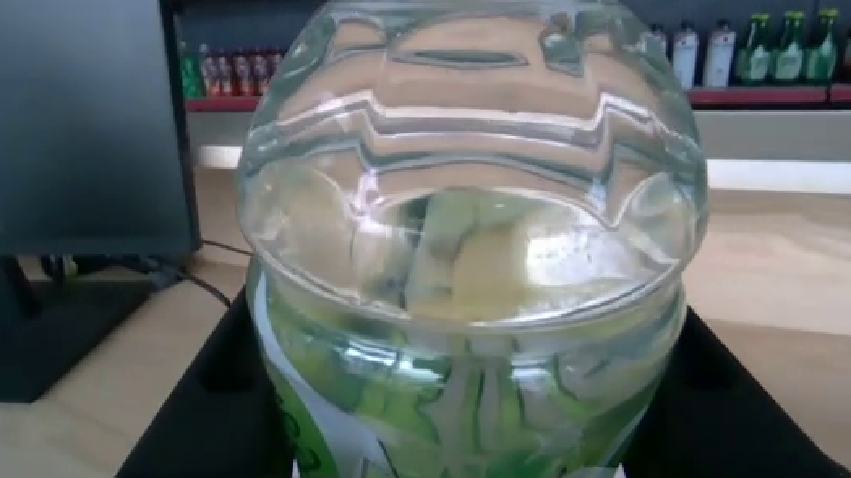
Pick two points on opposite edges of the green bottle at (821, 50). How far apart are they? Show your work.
Physical span ~ 19.7 cm
Edge pixels: (821, 10), (821, 83)
Span in pixels = 83 - 10 = 73 px
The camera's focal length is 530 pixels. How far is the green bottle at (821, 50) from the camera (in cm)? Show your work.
Distance from the camera = focal length * physical span / span in pixels = 530 * 19.7 / 73 = 143.0 cm
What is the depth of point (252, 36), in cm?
187.7
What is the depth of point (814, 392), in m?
0.369
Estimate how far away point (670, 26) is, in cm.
154.9
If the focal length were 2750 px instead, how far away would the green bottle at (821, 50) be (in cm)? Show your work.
Distance from the camera = focal length * physical span / span in pixels = 2750 * 19.7 / 73 = 742.1 cm
